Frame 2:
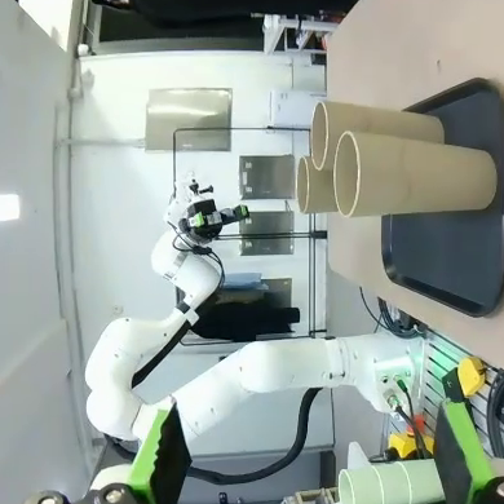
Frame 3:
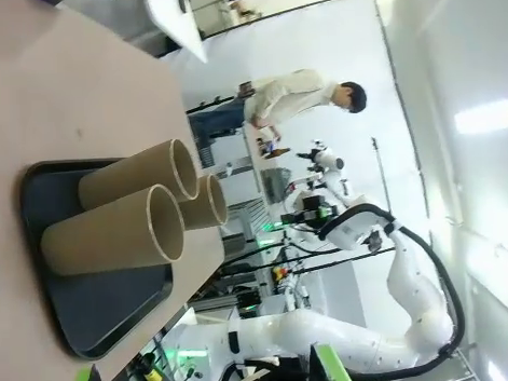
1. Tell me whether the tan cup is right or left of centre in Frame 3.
Left
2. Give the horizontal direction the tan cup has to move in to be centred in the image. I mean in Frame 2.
Left
